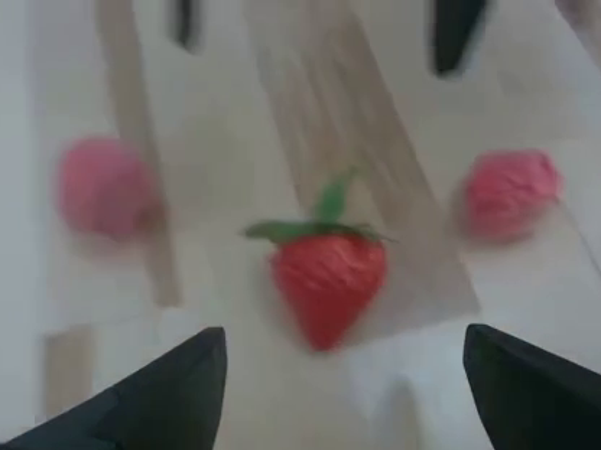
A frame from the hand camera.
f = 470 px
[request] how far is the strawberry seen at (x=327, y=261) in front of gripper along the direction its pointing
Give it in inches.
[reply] roughly 0.8 in
